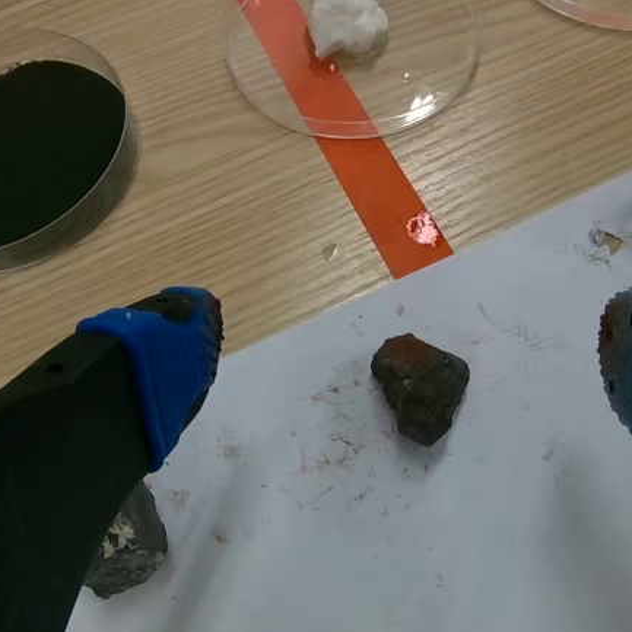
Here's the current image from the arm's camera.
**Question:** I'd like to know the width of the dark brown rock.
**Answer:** 2.5cm

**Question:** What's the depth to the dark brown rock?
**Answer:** 14.1cm

